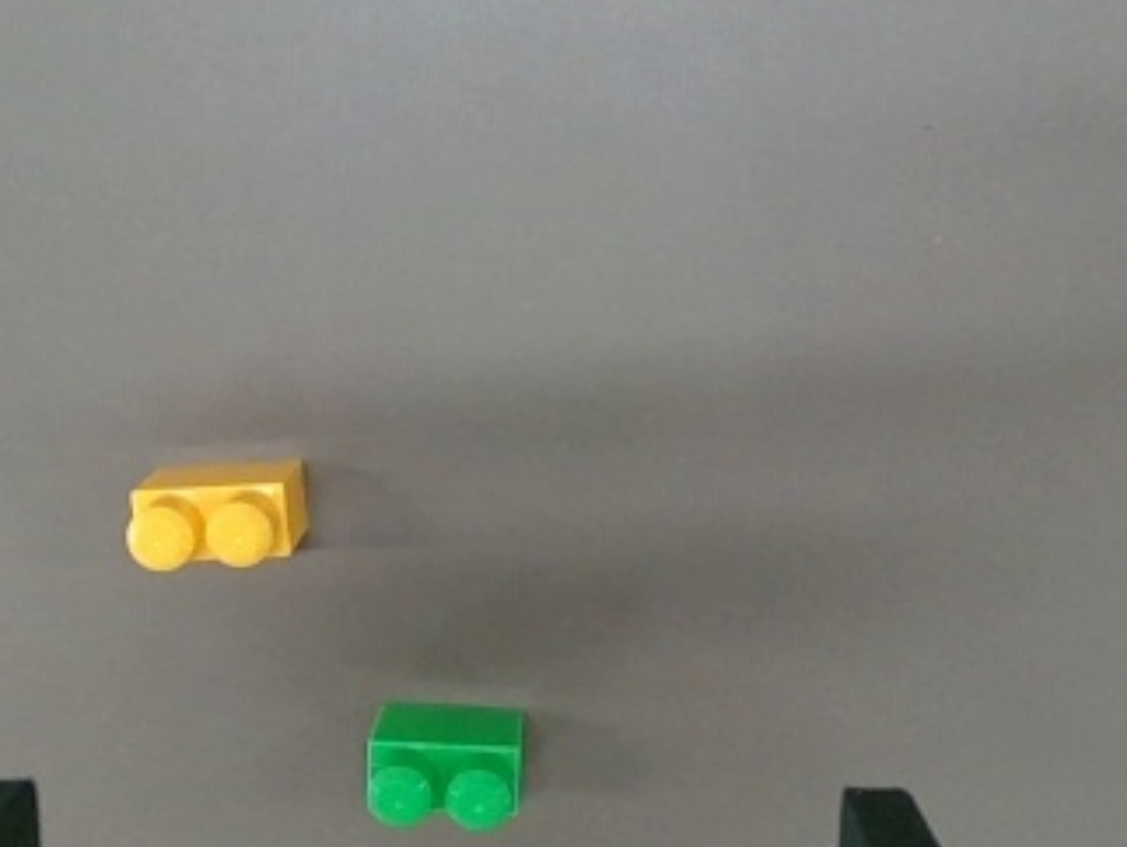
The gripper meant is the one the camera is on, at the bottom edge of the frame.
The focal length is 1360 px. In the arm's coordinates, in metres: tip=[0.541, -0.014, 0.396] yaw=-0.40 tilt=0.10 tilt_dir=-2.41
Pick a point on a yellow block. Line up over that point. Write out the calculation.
Yellow block: pixel (218, 516)
Going straight down, the gripper lands at: (549, 282)
Error right in the picture: about -0.129 m
Error up in the picture: about -0.081 m
Picture right, in the arm's axes = (cos(yaw), sin(yaw)) = (cos(-0.40), sin(-0.40)) = (0.921, -0.389)
Picture up, in the arm's axes = (-sin(yaw), cos(yaw)) = (0.389, 0.921)
Move = error right * picture right + error up * picture up = -0.129 * (0.921, -0.389) + (-0.081) * (0.389, 0.921) = (-0.150, -0.024) m
Goal = tip + move = (0.541, -0.014) + (-0.150, -0.024) = (0.391, -0.038) m
Distance to move = sqrt((-0.150)^2 + (-0.024)^2) = 0.152 m
Lined up before moving (within 0.02 m)? 0.152 >= 0.02, so no
